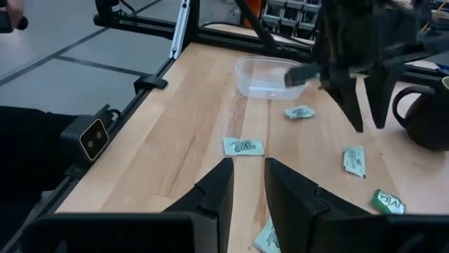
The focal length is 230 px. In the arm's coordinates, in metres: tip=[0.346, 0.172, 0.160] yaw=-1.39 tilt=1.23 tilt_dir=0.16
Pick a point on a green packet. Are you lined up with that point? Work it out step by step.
Green packet: pixel (386, 202)
Going straight down, the gripper lands: below the image
Gap right in the image ≈ 0.216 m
Gap up in the image ≈ 0.092 m
Image right, in the arm's axes = (cos(yaw), sin(yaw)) = (cos(-1.39), sin(-1.39)) = (0.180, -0.984)
Image up, in the arm's axes = (-sin(yaw), cos(yaw)) = (0.984, 0.180)
Move = gap right × image right + gap up × image up = 0.216 × (0.180, -0.984) + 0.092 × (0.984, 0.180) = (0.129, -0.196) m
Target = tip + move = (0.346, 0.172) + (0.129, -0.196) = (0.475, -0.024) m
Distance to move = √(0.129² + (-0.196)²) = 0.235 m
Lined up (within 0.02 m)? 0.235 ≥ 0.02, so no
